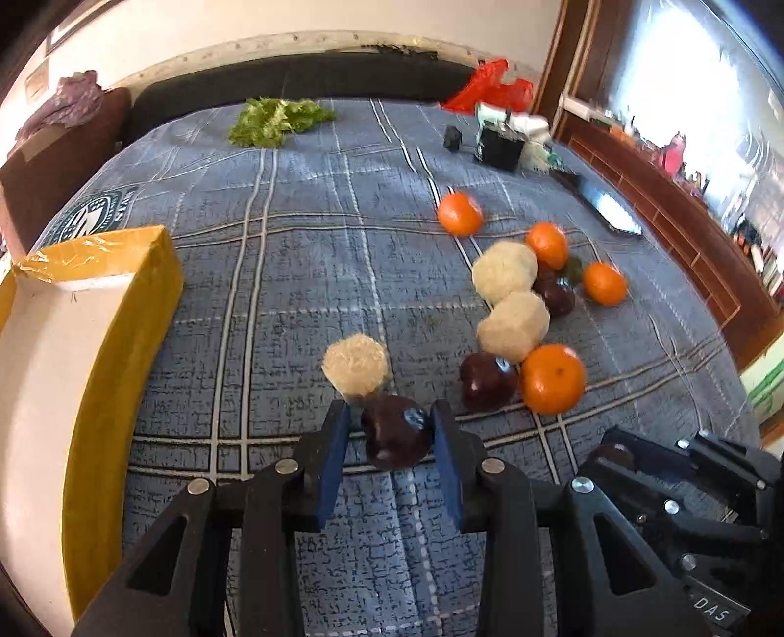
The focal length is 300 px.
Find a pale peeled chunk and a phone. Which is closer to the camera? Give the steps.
Pale peeled chunk: at (355, 365), depth ≈ 12.6 cm
Phone: at (610, 208), depth ≈ 30.4 cm
Compare the depths: 12.6 < 30.4
Answer: pale peeled chunk
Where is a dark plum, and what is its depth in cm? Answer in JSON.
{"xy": [397, 434], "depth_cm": 10.6}
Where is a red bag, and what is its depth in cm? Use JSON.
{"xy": [490, 93], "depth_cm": 79.8}
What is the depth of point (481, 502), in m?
0.067
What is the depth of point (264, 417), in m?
0.121
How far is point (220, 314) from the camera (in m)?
0.149
